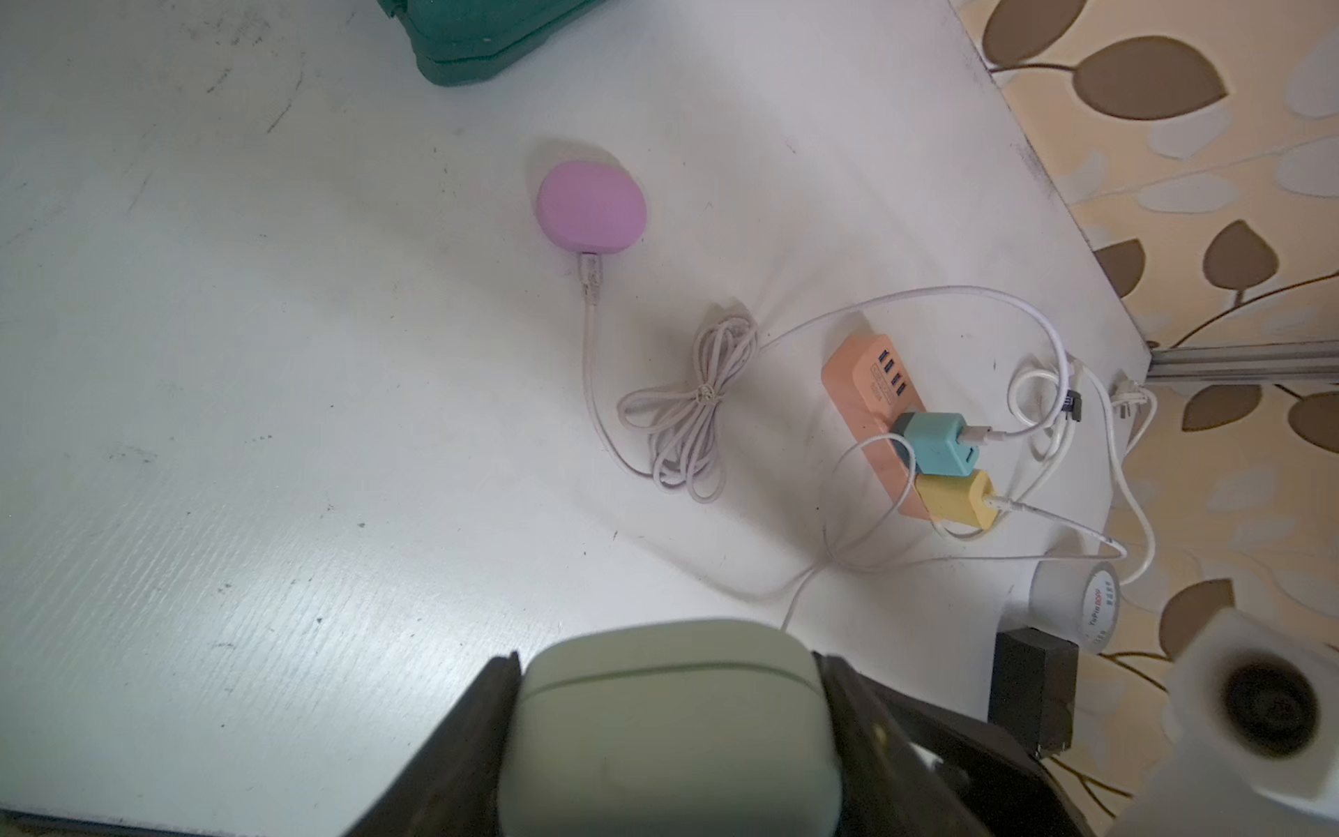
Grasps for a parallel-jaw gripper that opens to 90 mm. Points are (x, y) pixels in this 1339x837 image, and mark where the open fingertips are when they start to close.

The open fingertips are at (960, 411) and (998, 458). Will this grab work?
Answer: Yes

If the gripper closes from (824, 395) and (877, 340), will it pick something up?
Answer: No

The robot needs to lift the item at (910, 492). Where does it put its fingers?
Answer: [[980, 463], [983, 408]]

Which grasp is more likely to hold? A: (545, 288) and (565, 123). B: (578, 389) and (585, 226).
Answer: A

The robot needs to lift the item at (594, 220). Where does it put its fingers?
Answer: [[584, 152], [588, 276]]

